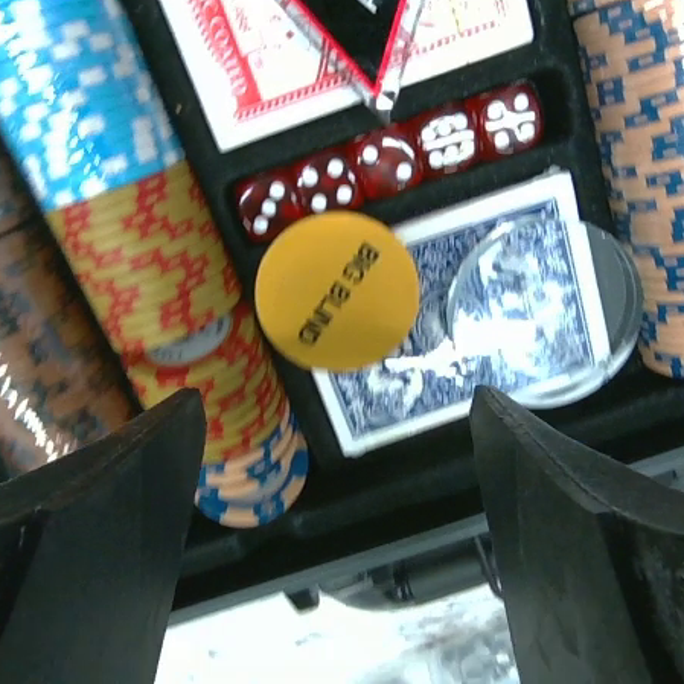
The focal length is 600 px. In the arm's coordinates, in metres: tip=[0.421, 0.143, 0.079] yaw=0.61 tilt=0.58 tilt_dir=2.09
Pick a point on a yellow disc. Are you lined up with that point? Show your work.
Yellow disc: pixel (335, 279)
Spot straight below the gripper: (335, 357)
Gap right in the picture ≈ 0.001 m
Gap up in the picture ≈ 0.024 m
Picture right, in the arm's axes = (cos(yaw), sin(yaw)) = (cos(0.61), sin(0.61)) = (0.820, 0.573)
Picture up, in the arm's axes = (-sin(yaw), cos(yaw)) = (-0.573, 0.820)
Move = gap right × picture right + gap up × picture up = 0.001 × (0.820, 0.573) + 0.024 × (-0.573, 0.820) = (-0.013, 0.020) m
New position = tip + move = (0.421, 0.143) + (-0.013, 0.020) = (0.408, 0.163) m
Length of the move = √((-0.013)² + 0.020²) = 0.024 m
Lined up (within 0.02 m)? 0.024 ≥ 0.02, so no
